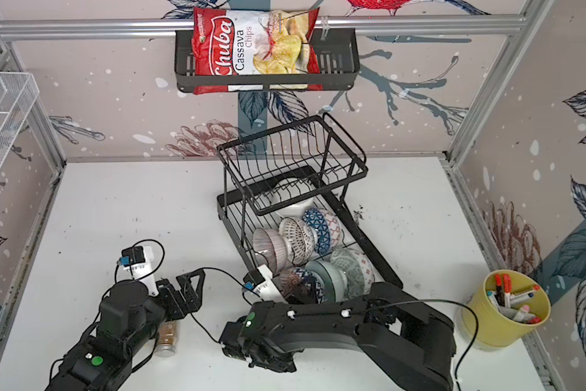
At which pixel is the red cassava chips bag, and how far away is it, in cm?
(226, 42), 88.8 cm
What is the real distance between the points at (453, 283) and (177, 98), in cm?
83.3
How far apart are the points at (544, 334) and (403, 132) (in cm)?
60.7
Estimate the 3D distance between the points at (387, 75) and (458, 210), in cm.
40.8
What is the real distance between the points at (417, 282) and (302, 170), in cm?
40.8
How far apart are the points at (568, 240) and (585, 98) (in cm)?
28.3
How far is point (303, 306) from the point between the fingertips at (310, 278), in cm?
10.8
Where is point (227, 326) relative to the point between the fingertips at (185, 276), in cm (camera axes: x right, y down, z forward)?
8.1, 8.1, -4.8
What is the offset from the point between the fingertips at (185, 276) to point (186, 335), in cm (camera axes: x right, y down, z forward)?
-0.9, 14.2, 8.2
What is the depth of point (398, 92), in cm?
111.9
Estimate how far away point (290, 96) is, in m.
1.133
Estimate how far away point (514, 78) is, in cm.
102.0
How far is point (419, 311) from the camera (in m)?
0.525
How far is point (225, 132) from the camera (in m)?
1.218
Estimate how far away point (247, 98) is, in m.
1.136
